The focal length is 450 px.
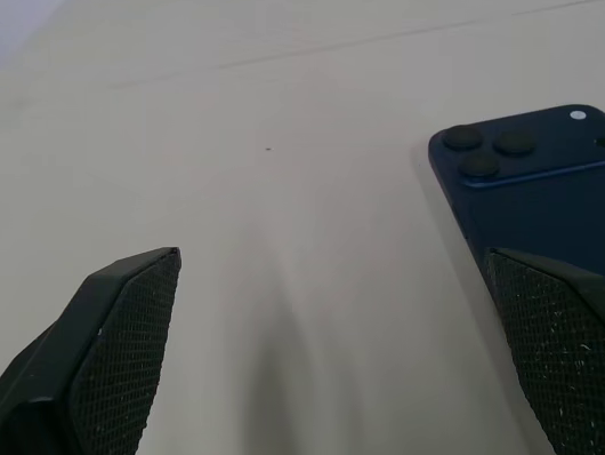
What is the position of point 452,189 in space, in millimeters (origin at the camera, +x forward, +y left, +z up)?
(173, -57, 15)

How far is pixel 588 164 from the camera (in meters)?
0.17

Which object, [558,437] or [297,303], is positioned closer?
[558,437]

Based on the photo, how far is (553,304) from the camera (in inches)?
3.07

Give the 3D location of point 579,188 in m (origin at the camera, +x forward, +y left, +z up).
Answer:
(0.164, -0.100, 0.014)

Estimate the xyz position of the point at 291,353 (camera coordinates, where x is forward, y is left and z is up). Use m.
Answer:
(0.146, 0.004, -0.041)

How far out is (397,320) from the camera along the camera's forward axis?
0.484 ft

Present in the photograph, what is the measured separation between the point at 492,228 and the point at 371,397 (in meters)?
0.07

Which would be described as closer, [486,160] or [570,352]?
[570,352]

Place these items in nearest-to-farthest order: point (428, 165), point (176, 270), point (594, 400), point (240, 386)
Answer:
point (594, 400) < point (176, 270) < point (240, 386) < point (428, 165)

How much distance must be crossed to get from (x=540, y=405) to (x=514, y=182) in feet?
0.35

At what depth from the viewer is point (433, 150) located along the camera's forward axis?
0.616ft

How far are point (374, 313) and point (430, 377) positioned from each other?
29 mm

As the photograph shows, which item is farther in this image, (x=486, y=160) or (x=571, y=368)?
(x=486, y=160)

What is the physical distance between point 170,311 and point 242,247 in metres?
0.08

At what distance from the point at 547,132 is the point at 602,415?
148 mm

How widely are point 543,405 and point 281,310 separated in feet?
0.30

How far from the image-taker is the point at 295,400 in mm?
136

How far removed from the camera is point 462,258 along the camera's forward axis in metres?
0.16

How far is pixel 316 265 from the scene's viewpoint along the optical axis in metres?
0.17

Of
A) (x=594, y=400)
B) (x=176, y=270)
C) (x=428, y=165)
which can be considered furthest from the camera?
(x=428, y=165)

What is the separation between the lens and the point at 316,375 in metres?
0.14

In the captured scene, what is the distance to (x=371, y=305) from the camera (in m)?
0.15
